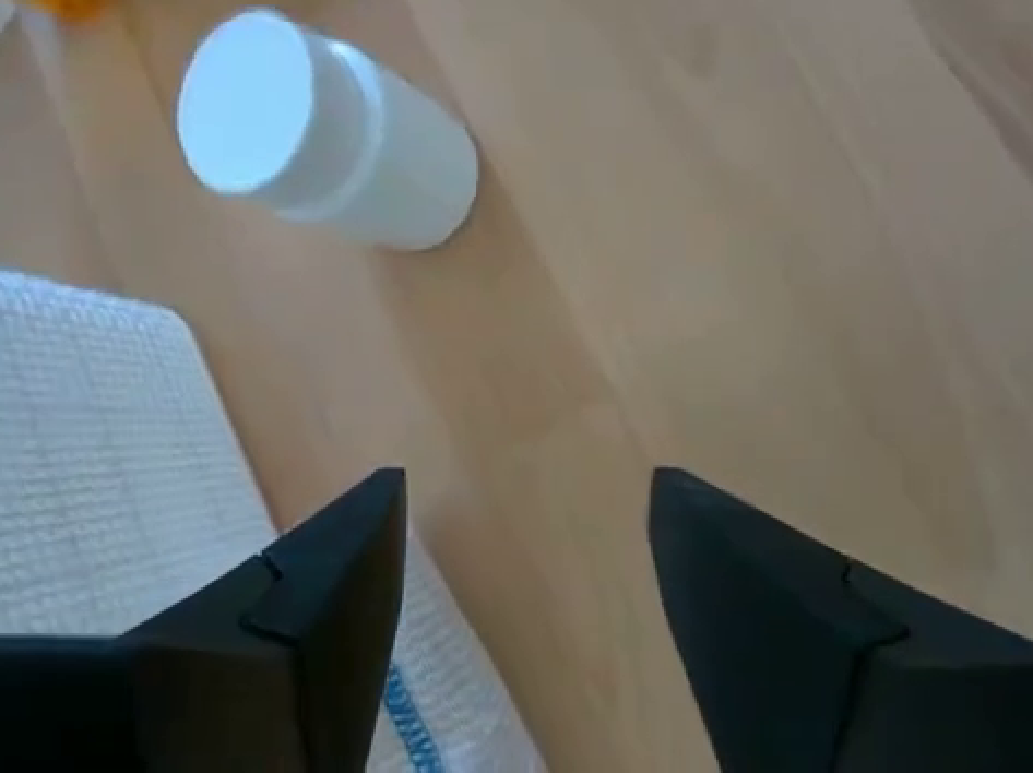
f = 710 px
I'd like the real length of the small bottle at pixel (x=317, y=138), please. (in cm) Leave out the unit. 7.9
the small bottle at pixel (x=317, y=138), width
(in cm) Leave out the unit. 3.8
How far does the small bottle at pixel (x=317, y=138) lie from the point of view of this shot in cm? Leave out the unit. 14.3
